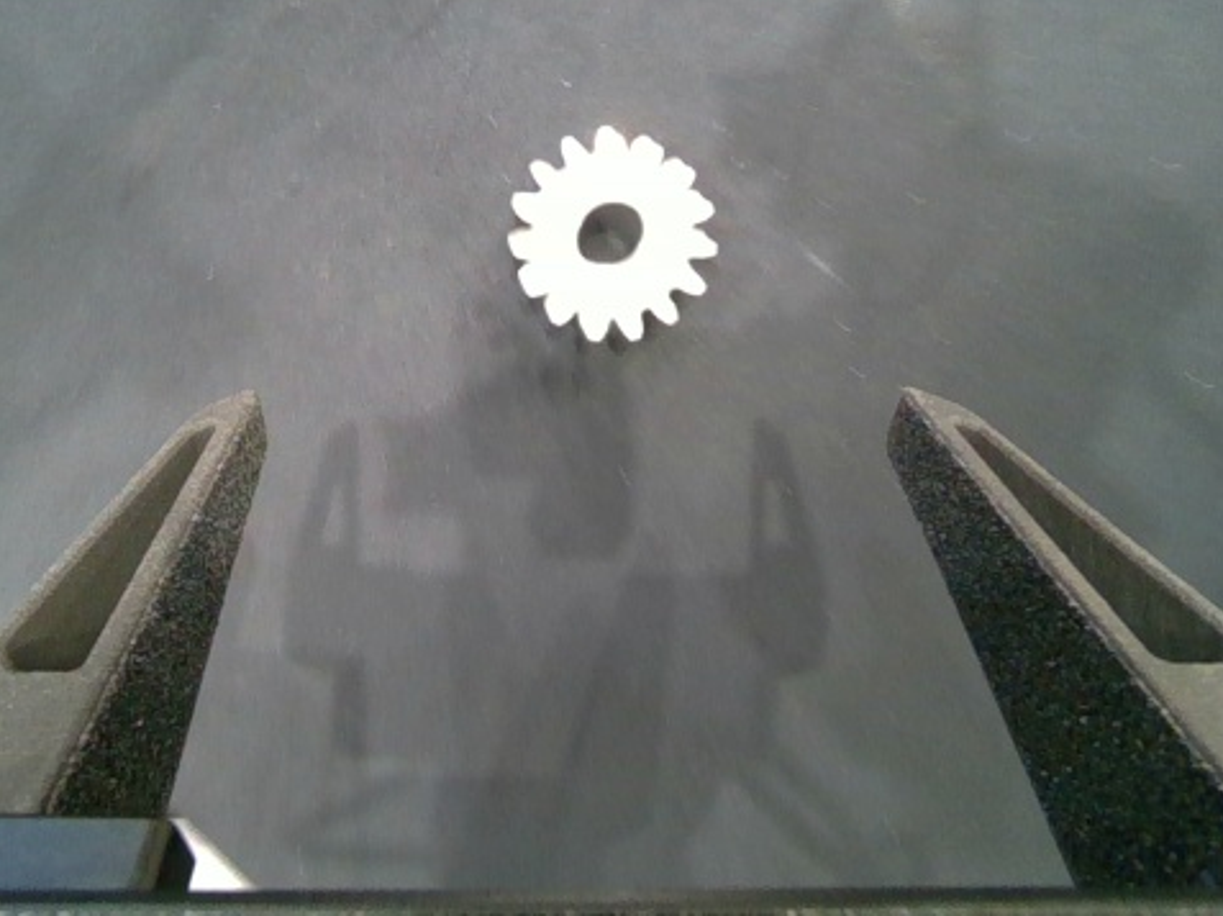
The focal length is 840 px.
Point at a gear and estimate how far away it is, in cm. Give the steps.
Position in the image: (611, 239)
Edge pixels: (546, 306), (678, 162)
Apparent size = sqrt((678 - 546)^2 + (306 - 162)^2) = 195 px
Actual size ≈ 3.9 cm
Distance = focal length * actual size / apparent size = 840 * 3.9 / 195 = 16.8 cm
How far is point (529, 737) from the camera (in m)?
0.207
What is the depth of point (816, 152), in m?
0.190
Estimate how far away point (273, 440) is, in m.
0.203
